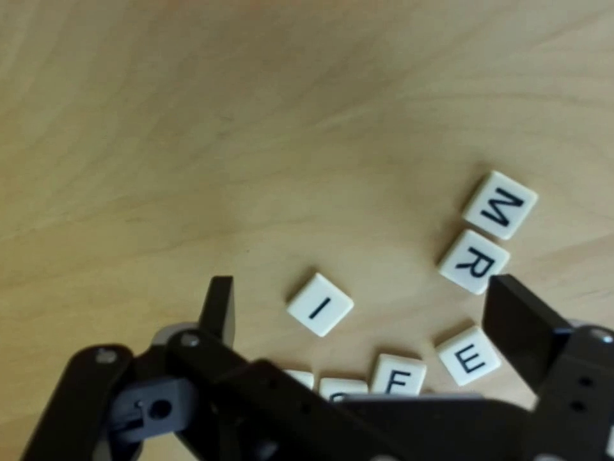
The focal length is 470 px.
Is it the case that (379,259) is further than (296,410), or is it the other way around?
(379,259)

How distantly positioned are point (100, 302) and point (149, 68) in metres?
0.088

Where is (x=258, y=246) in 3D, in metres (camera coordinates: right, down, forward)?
(-0.018, 0.006, 0.171)

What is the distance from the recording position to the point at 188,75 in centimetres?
15.1

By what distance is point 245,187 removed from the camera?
16.4 cm

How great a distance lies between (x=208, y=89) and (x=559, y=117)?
0.383 ft

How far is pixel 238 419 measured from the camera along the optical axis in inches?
3.59

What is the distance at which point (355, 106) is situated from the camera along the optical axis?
15.7 centimetres

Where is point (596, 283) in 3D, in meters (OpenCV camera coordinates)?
(0.107, 0.020, 0.182)

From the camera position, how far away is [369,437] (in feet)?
0.246

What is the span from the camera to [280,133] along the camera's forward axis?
0.159 m

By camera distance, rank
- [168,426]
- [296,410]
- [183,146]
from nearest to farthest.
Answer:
[296,410] < [168,426] < [183,146]

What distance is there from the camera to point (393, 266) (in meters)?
0.176

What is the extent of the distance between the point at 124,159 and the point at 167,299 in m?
0.055

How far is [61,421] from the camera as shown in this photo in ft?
0.276

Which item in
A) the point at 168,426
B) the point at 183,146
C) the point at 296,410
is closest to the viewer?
the point at 296,410

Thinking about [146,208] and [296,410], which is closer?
[296,410]

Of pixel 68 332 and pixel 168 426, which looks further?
pixel 68 332

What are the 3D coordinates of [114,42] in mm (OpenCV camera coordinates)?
(-62, -60, 147)

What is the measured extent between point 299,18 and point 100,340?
5.46 inches

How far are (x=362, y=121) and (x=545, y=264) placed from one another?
0.284ft

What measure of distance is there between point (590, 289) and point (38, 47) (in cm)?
21.1

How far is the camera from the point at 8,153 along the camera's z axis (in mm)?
155
